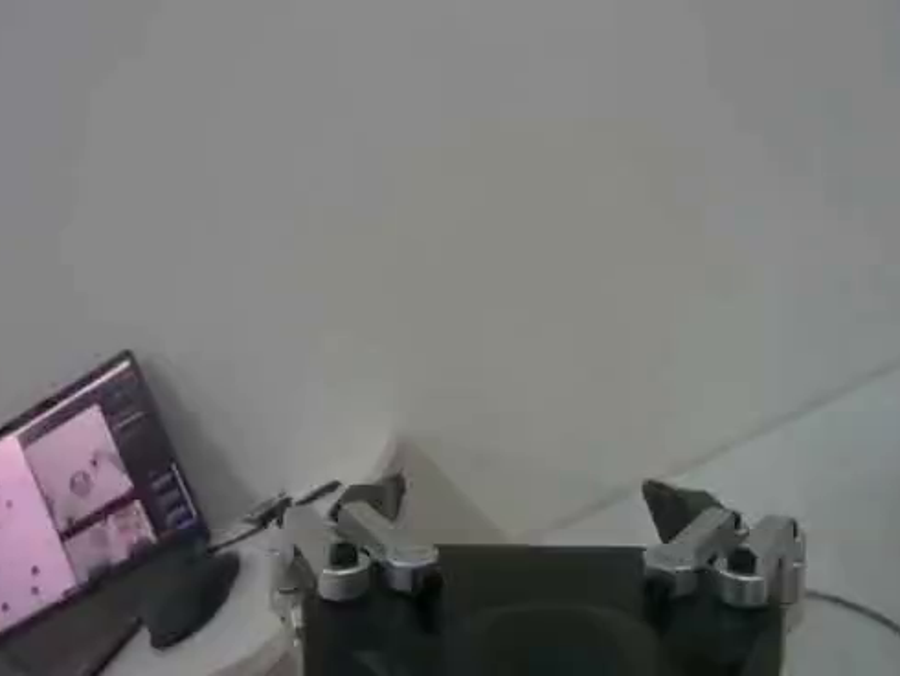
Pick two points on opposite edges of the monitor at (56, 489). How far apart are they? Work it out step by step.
Actual span ≈ 23.0 cm
Edge pixels: (19, 417), (102, 579)
Span in pixels = √((102 - 19)² + (579 - 417)²) = 182 px
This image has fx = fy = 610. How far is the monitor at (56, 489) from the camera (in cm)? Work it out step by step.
Distance from the camera = focal length · actual span / span in pixels = 610 · 23.0 / 182 = 77.1 cm
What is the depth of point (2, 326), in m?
0.74
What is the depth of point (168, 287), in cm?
70.3
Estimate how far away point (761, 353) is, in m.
0.66
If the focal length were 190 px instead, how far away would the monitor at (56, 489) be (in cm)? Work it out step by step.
Distance from the camera = focal length · actual span / span in pixels = 190 · 23.0 / 182 = 24.0 cm
